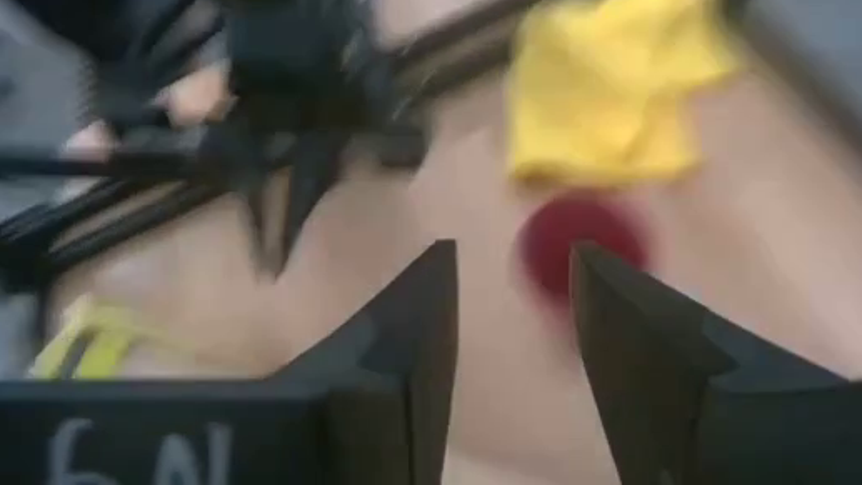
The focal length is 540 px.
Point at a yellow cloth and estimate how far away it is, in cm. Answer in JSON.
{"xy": [626, 49], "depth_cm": 48.9}
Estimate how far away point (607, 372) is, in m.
0.085
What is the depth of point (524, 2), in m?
0.566
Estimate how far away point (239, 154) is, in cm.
29.1
